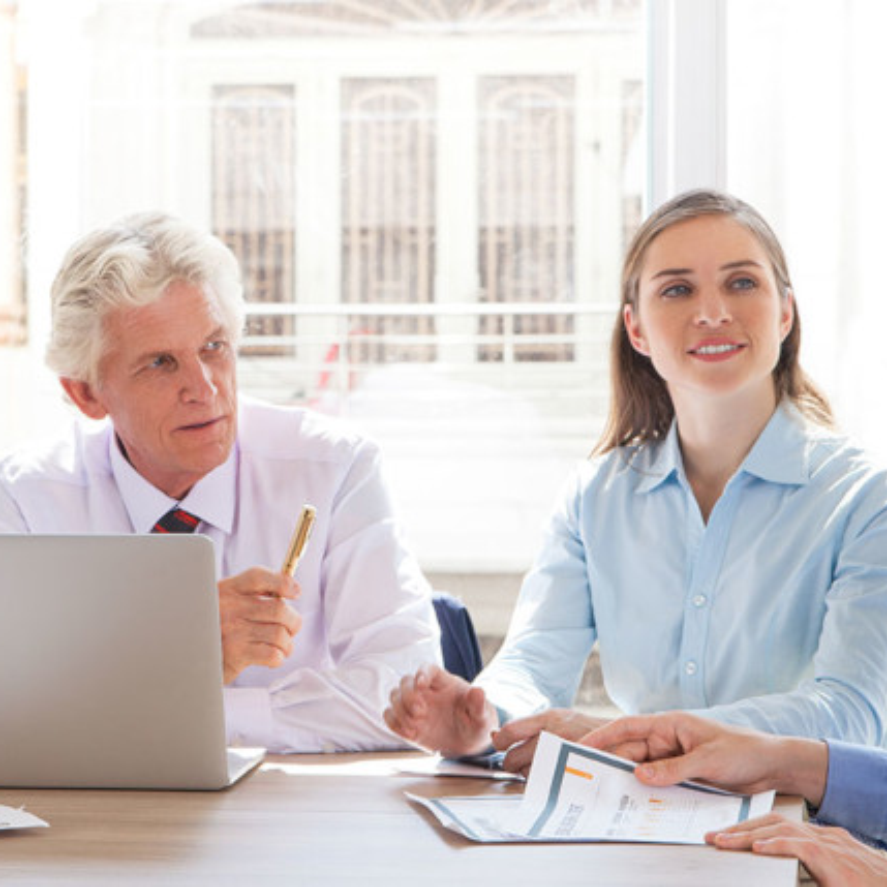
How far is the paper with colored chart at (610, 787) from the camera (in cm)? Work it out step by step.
Endpoints: (409, 796), (774, 801)
True size ~ 35.3 cm
Size in pixels = sqrt((774 - 409)**2 + (801 - 796)**2) = 365 px
Focal length ~ 1670 px
Distance from the camera = focal length * true size / size in pixels = 1670 * 35.3 / 365 = 161.5 cm
